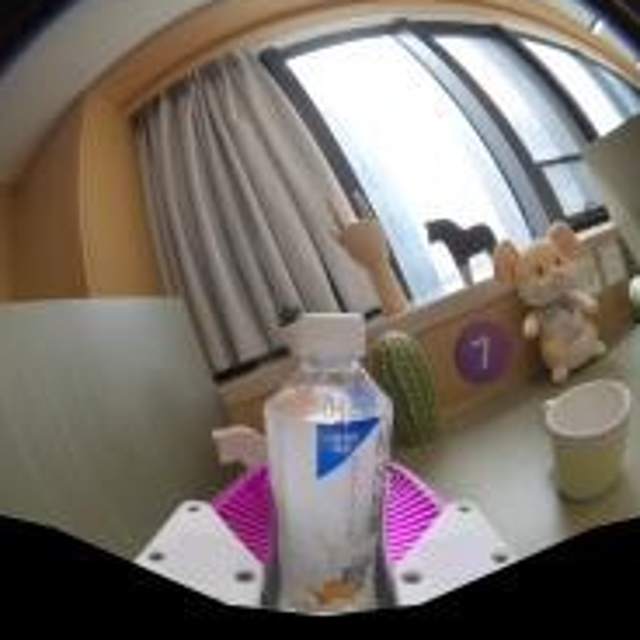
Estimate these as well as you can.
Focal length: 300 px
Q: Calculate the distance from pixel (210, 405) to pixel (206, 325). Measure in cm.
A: ~32.9 centimeters
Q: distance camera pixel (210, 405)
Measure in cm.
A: ~53.8 centimeters
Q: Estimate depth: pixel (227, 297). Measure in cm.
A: ~79.4 centimeters
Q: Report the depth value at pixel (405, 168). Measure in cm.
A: ~108.7 centimeters
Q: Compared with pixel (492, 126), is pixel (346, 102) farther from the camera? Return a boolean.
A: true
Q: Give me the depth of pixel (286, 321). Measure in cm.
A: ~56.0 centimeters
